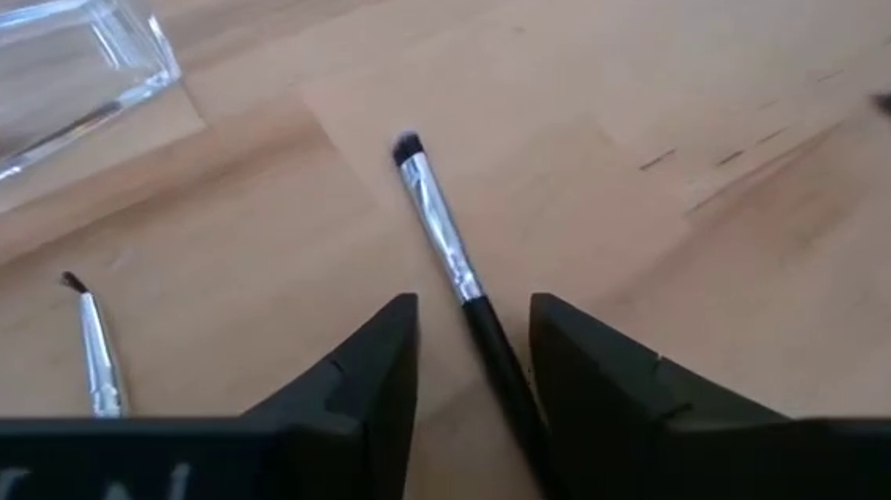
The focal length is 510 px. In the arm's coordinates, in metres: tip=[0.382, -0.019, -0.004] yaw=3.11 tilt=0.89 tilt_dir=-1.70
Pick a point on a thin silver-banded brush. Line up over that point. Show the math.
Thin silver-banded brush: pixel (451, 267)
Going straight down, the gripper lands at: (477, 322)
Gap right in the image ~ -0.005 m
Gap up in the image ~ 0.013 m
Image right, in the arm's axes = (cos(yaw), sin(yaw)) = (cos(3.11), sin(3.11)) = (-1.000, 0.032)
Image up, in the arm's axes = (-sin(yaw), cos(yaw)) = (-0.032, -1.000)
Move = gap right * image right + gap up * image up = -0.005 * (-1.000, 0.032) + 0.013 * (-0.032, -1.000) = (0.005, -0.013) m
Target = tip + move = (0.382, -0.019) + (0.005, -0.013) = (0.387, -0.032) m
Length of the move = sqrt(0.005**2 + (-0.013)**2) = 0.014 m
Lined up already (within 0.02 m)? 0.014 < 0.02, so yes
